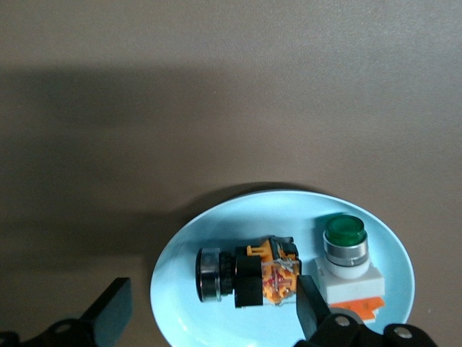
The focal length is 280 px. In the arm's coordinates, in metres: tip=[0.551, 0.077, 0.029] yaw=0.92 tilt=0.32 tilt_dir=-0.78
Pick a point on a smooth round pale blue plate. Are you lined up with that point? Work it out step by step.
Smooth round pale blue plate: at (296, 213)
Where the gripper would land: (217, 272)
Error right in the image ≈ 0.050 m
Error up in the image ≈ 0.027 m
Image right, in the arm's axes = (cos(yaw), sin(yaw)) = (cos(0.92), sin(0.92)) = (0.606, 0.796)
Image up, in the arm's axes = (-sin(yaw), cos(yaw)) = (-0.796, 0.606)
Move = error right * image right + error up * image up = 0.050 * (0.606, 0.796) + 0.027 * (-0.796, 0.606) = (0.009, 0.056) m
Goal = tip + move = (0.551, 0.077) + (0.009, 0.056) = (0.560, 0.133) m
Length of the move = sqrt(0.009^2 + 0.056^2) = 0.057 m
Lined up (within 0.02 m)? 0.057 >= 0.02, so no
